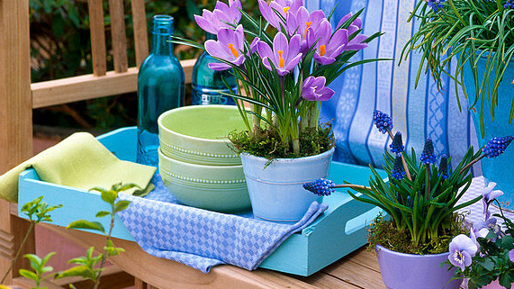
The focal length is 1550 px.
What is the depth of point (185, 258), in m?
1.863
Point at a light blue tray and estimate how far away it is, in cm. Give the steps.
Location: (283, 259)
Endpoints: (18, 185), (363, 233)
Span in the image = √((363 − 18)² + (233 − 185)²) = 348 px
Physical span ≈ 42.8 cm
Distance = focal length × physical span ÷ span in the image = 1550 × 42.8 ÷ 348 = 190.6 cm
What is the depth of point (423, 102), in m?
2.094
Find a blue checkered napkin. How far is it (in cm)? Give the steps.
Location: (205, 231)
Endpoints: (122, 221), (318, 216)
Span in the image = √((318 − 122)² + (221 − 216)²) = 196 px
Physical span ≈ 23.7 cm
Distance = focal length × physical span ÷ span in the image = 1550 × 23.7 ÷ 196 = 187.4 cm
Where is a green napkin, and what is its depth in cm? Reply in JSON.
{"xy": [77, 167], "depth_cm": 203.1}
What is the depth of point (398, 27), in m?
2.128
